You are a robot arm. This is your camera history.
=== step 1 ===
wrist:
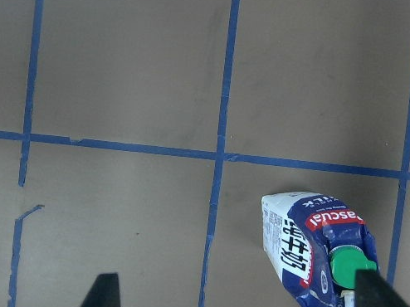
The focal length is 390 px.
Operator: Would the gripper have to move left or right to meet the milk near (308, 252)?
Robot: From what I can see, right.
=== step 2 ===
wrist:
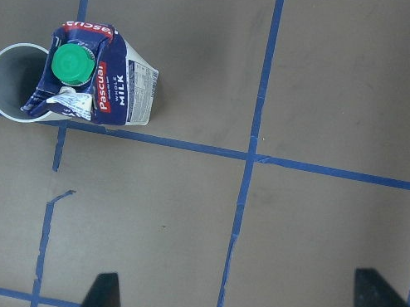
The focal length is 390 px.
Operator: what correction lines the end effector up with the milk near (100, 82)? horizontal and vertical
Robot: I'd say 9.9 centimeters left and 8.7 centimeters up.
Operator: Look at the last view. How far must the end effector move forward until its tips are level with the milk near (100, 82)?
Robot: 16.9 centimeters.
